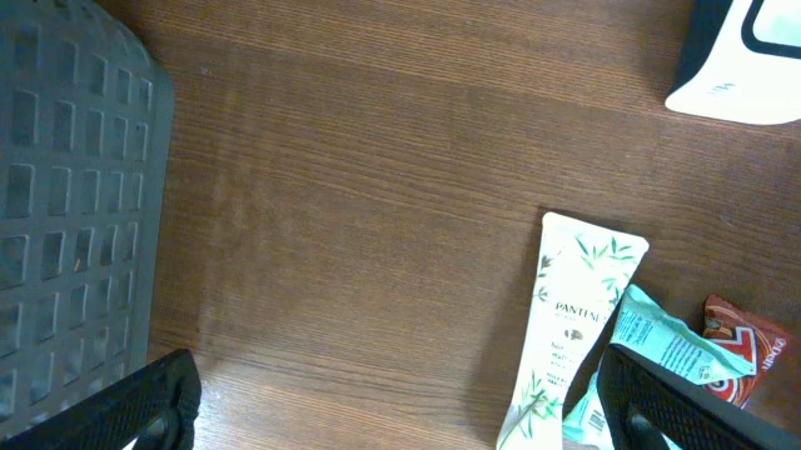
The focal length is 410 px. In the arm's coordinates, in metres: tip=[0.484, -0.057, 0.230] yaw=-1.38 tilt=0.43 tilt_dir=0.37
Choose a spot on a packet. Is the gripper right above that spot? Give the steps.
Packet: at (648, 331)
Going straight down, the gripper lands at: (423, 259)
Gap right in the image ≈ 0.162 m
Gap up in the image ≈ -0.046 m
Image right, in the arm's axes = (cos(yaw), sin(yaw)) = (cos(-1.38), sin(-1.38)) = (0.190, -0.982)
Image up, in the arm's axes = (-sin(yaw), cos(yaw)) = (0.982, 0.190)
Move = gap right × image right + gap up × image up = 0.162 × (0.190, -0.982) + (-0.046) × (0.982, 0.190) = (-0.014, -0.168) m
Target = tip + move = (0.484, -0.057) + (-0.014, -0.168) = (0.470, -0.225) m
Length of the move = √((-0.014)² + (-0.168)²) = 0.169 m
Lined up (within 0.02 m)? 0.169 ≥ 0.02, so no
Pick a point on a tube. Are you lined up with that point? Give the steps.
Tube: at (591, 255)
Going straight down, the gripper lands at: (423, 259)
Gap right in the image ≈ 0.124 m
Gap up in the image ≈ 0.008 m
Image right, in the arm's axes = (cos(yaw), sin(yaw)) = (cos(-1.38), sin(-1.38)) = (0.190, -0.982)
Image up, in the arm's axes = (-sin(yaw), cos(yaw)) = (0.982, 0.190)
Move = gap right × image right + gap up × image up = 0.124 × (0.190, -0.982) + 0.008 × (0.982, 0.190) = (0.031, -0.120) m
Target = tip + move = (0.484, -0.057) + (0.031, -0.120) = (0.515, -0.177) m
Length of the move = √(0.031² + (-0.120)²) = 0.124 m
Lined up (within 0.02 m)? 0.124 ≥ 0.02, so no
